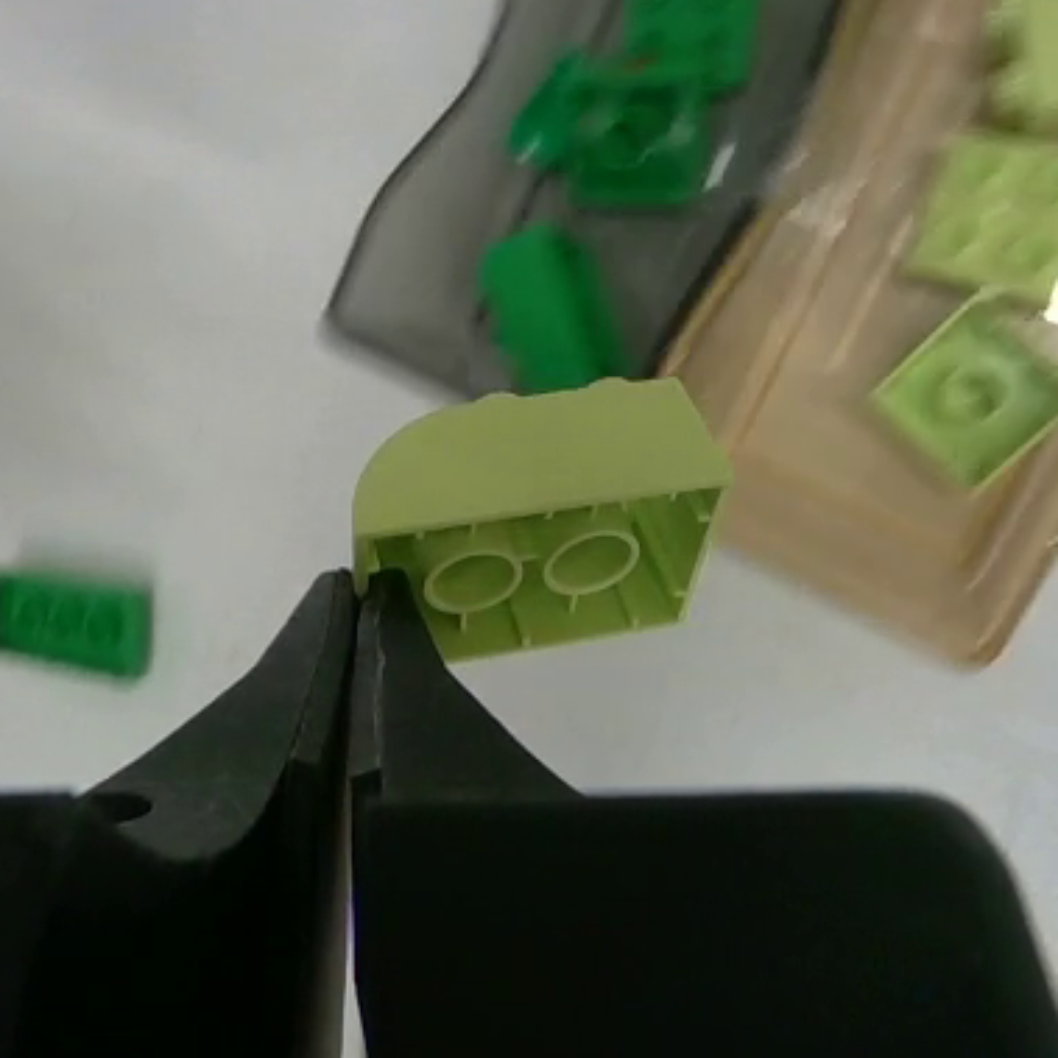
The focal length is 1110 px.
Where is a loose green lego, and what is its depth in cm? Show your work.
Position in the image: (71, 621)
Edge pixels: (63, 664), (80, 579)
Span in pixels = √((80 - 63)² + (664 - 579)²) = 87 px
Physical span ≈ 3.0 cm
Depth = focal length · physical span / span in pixels = 1110 · 3.0 / 87 = 38.3 cm
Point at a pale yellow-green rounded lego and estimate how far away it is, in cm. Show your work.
Position in the image: (545, 512)
Edge pixels: (352, 550), (726, 486)
Span in pixels = √((726 - 352)² + (550 - 486)²) = 379 px
Physical span ≈ 4.7 cm
Depth = focal length · physical span / span in pixels = 1110 · 4.7 / 379 = 13.8 cm
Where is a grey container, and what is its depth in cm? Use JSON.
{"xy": [442, 235], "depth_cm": 32.2}
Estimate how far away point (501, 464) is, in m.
0.14
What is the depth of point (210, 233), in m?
0.36
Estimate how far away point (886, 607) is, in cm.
27.0
